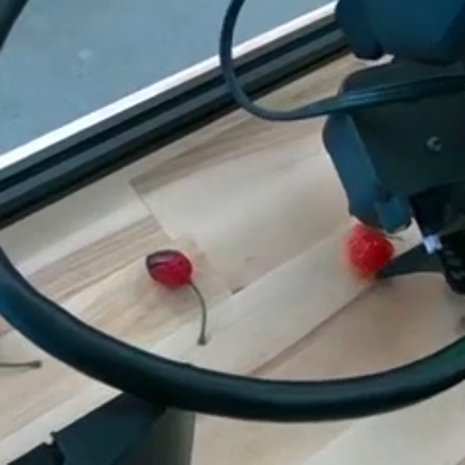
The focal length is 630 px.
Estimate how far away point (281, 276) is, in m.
0.332
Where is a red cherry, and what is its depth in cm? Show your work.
Pixel: (367, 247)
Edges: (350, 233), (383, 266)
Span in pixels = √((383 - 350)² + (266 - 233)²) = 47 px
True span ≈ 2.5 cm
Depth = focal length × true span / span in pixels = 630 × 2.5 / 47 = 33.5 cm
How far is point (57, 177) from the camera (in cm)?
32.2
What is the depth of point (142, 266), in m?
0.325
